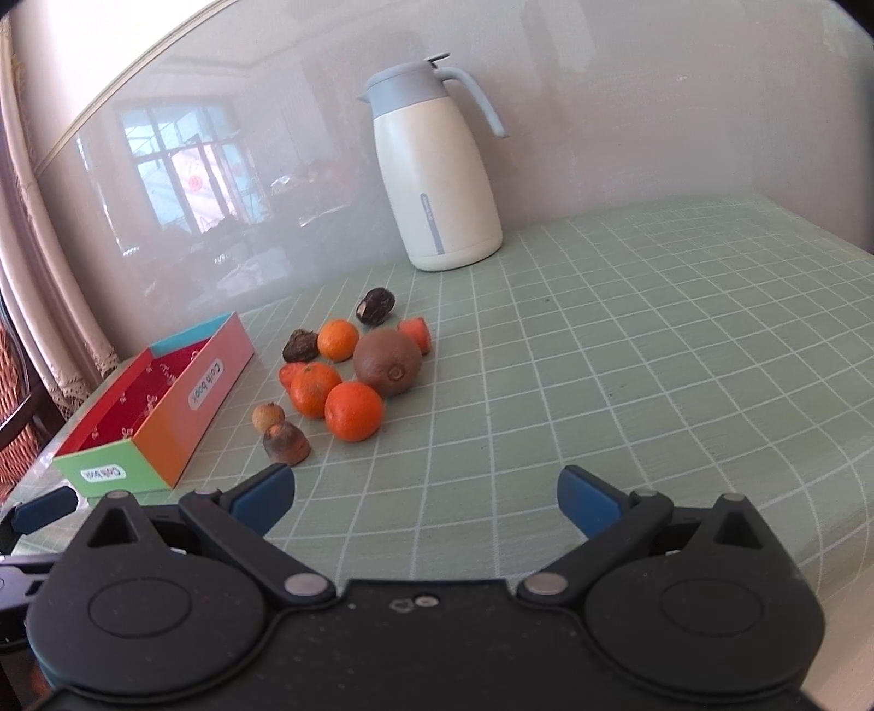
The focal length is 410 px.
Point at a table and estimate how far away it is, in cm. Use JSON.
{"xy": [682, 339], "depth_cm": 23.8}
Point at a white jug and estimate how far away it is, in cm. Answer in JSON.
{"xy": [433, 163], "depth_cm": 40.6}
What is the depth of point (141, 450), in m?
0.248
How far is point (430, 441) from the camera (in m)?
0.240
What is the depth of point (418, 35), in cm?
41.0
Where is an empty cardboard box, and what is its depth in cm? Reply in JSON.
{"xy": [180, 414], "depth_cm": 30.3}
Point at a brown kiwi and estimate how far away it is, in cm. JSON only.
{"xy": [387, 362], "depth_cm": 26.8}
